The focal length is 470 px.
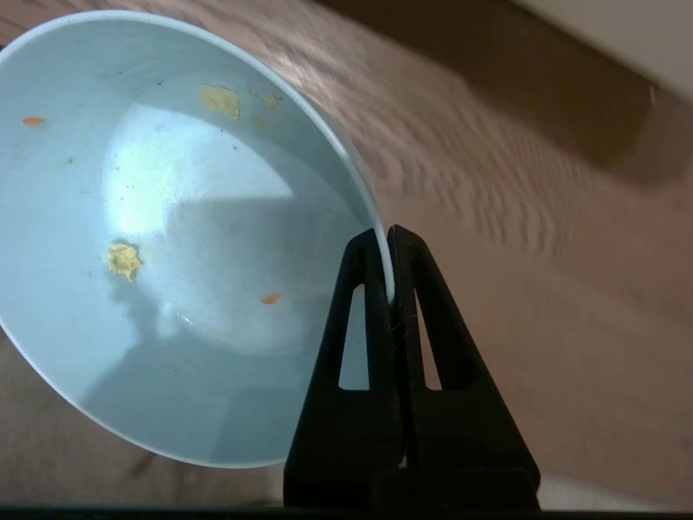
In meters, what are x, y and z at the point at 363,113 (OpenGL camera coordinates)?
(0.019, 0.167, -0.528)

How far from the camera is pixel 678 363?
0.66 metres

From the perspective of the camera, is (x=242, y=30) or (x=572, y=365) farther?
(x=572, y=365)

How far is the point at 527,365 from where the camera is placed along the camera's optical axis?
2.030 ft

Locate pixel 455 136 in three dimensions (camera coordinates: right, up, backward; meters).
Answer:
(0.129, 0.146, -0.551)

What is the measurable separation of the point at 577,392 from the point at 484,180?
32.9 cm

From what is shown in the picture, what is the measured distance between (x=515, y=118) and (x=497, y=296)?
0.22 m

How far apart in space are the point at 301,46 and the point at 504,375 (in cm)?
47.9

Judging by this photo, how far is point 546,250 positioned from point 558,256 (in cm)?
2.0

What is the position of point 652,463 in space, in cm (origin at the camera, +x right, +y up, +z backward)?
(45.8, -30.4, -68.4)

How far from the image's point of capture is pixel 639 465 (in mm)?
680

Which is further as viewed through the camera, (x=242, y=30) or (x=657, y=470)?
(x=657, y=470)

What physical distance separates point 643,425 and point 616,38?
54.4 cm

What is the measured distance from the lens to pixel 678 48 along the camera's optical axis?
0.40 metres

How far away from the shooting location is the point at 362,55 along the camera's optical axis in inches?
20.41

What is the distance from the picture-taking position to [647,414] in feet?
2.19

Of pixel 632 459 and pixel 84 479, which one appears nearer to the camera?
pixel 84 479

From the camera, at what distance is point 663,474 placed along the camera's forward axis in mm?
691

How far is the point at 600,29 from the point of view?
1.362 ft

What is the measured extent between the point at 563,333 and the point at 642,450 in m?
0.24

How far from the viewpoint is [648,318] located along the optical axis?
642 mm
